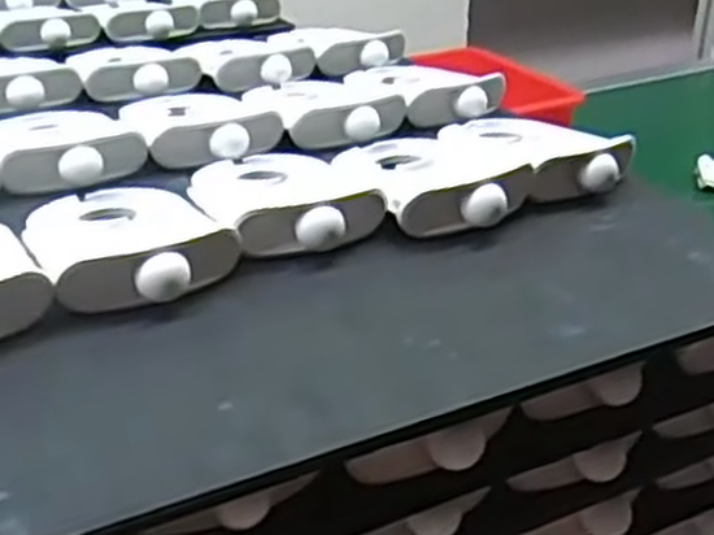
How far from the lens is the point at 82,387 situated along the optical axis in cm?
26.4

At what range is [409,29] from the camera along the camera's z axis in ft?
4.995

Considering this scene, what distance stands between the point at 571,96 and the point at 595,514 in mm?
711

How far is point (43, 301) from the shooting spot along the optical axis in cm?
28.6

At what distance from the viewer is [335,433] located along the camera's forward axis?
0.825 feet

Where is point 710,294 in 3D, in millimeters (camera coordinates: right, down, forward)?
(117, 9, 317)

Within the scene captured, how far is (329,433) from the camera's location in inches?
9.88

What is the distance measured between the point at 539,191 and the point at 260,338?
143 millimetres

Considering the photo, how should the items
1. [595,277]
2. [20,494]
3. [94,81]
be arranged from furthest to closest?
[94,81], [595,277], [20,494]

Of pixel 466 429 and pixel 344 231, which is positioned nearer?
pixel 466 429

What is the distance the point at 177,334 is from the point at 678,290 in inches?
6.47

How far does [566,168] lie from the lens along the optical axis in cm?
37.5

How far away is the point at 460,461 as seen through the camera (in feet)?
0.888

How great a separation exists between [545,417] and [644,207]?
119 millimetres

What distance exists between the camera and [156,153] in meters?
0.391

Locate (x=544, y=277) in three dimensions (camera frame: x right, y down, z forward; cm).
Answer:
(6.3, 0.3, 32.0)

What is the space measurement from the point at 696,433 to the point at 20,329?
225 millimetres

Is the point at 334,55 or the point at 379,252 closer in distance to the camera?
the point at 379,252

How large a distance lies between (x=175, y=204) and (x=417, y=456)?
0.135 metres

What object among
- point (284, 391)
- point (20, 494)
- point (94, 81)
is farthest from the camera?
point (94, 81)

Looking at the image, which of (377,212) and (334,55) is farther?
(334,55)

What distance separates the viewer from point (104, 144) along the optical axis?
1.234 feet

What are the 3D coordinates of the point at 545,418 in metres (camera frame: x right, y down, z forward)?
(0.058, 0.046, 0.299)
